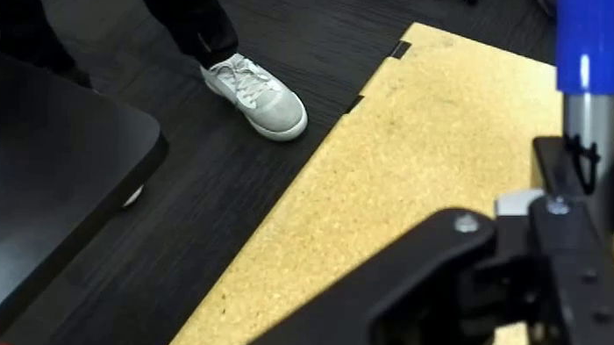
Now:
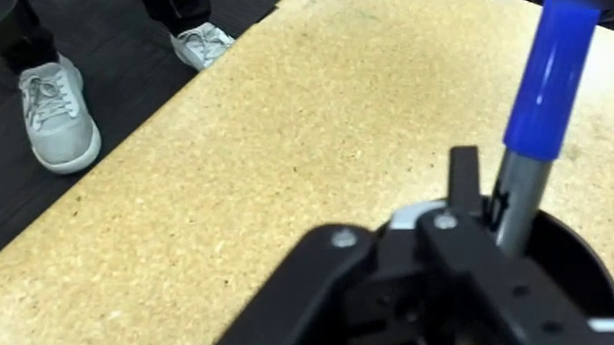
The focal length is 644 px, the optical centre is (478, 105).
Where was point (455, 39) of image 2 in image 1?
[527, 120]
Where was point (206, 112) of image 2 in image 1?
[319, 206]
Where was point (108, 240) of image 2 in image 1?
hidden
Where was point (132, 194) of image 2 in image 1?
[270, 290]
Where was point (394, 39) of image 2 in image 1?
[472, 123]
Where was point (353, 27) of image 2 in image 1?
[433, 113]
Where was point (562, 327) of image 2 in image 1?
on the gripper
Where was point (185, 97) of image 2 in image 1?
[297, 191]
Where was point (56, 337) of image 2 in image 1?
out of view
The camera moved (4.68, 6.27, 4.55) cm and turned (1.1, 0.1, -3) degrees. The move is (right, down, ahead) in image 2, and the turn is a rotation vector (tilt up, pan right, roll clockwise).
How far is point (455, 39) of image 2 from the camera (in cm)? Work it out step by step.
Match in image 1: (527, 120)
Lens distortion: small
With the camera's turn undone = (527, 120) rotated by (-1.1, -0.1, 3) degrees = (525, 135)
Shift in y = 135 - 39 = 96 px
Pixels from centre = 135 - 105 = 30 px
Depth = (focal length × move down - pixels from centre × move ahead) / shift = (644 × 6.27 - 30 × 4.55) / 96 = (4037.88 - 136.5) / 96 = 3901.38 / 96 = 40.6 cm
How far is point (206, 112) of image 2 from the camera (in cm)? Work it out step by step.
Match in image 1: (319, 206)
Lens distortion: small
With the camera's turn undone = (319, 206) rotated by (-1.1, -0.1, 3) degrees = (312, 210)
Shift in x = 312 - 206 = 106 px
Pixels from centre = 312 - 478 = -166 px
Depth = (focal length × move right - pixels from centre × move ahead) / shift = (644 × 4.68 - (-166) × 4.55) / 106 = (3013.92 - (-755.3)) / 106 = 3769.22 / 106 = 35.6 cm
